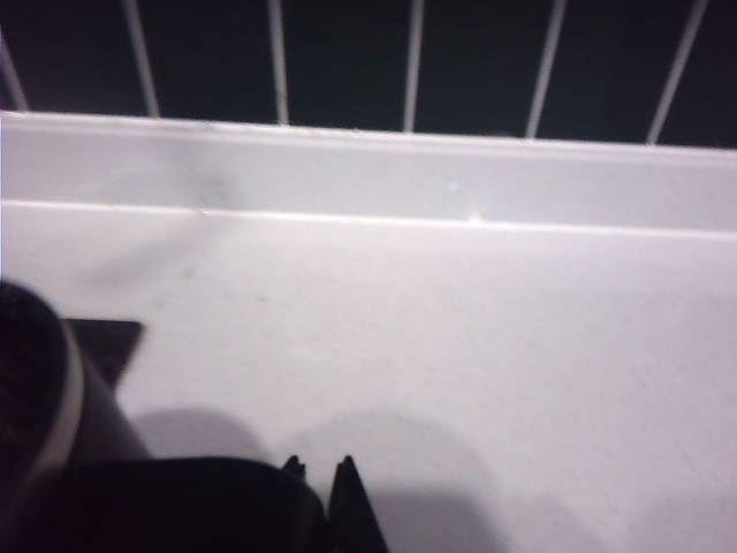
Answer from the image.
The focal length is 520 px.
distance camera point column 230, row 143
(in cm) 31.6 cm, roughly.
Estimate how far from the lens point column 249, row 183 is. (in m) I'd estimate 0.331 m.
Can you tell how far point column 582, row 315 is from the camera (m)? About 0.286 m from the camera.
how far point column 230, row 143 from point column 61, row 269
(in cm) Roughly 11.7 cm in a straight line.
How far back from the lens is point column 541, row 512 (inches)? It's 7.7 in away.
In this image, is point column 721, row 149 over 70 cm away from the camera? no
